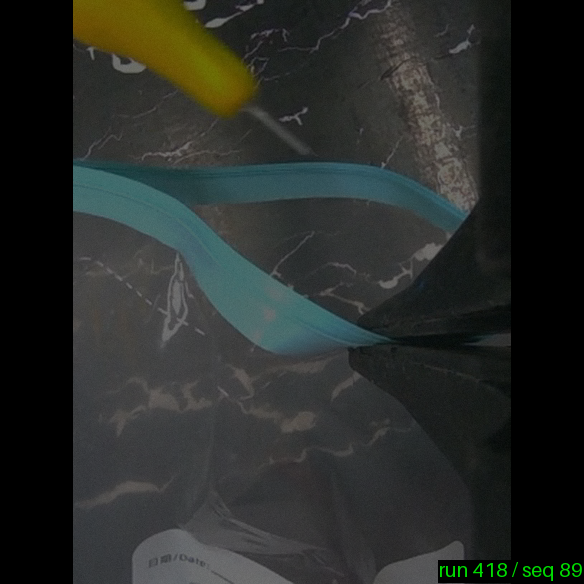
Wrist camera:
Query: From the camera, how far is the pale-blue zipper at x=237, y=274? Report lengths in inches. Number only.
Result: 5
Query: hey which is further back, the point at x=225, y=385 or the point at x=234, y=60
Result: point at x=225, y=385
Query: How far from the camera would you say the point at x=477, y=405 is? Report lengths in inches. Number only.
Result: 3
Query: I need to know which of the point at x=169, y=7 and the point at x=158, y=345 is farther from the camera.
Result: point at x=158, y=345
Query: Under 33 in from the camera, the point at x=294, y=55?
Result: Yes
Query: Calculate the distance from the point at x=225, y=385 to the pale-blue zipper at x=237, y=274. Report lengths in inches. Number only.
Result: 8
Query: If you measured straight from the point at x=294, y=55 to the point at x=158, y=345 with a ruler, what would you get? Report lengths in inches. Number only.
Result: 7
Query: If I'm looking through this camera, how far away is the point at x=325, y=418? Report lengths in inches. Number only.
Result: 13
